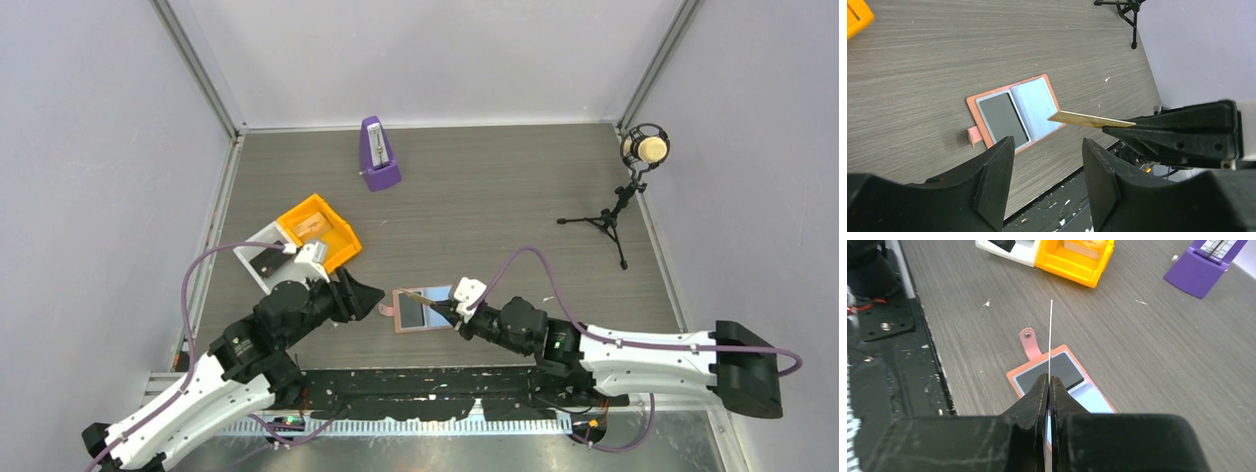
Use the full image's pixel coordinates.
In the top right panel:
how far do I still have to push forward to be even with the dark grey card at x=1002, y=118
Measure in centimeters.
about 12.1cm
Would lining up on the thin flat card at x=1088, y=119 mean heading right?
yep
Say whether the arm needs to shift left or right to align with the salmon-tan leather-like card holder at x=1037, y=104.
left
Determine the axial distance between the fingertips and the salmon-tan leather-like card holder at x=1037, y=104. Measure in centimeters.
about 16.7cm
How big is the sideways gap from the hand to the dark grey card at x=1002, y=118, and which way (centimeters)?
left: 7.1cm
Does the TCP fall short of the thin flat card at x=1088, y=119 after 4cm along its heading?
yep
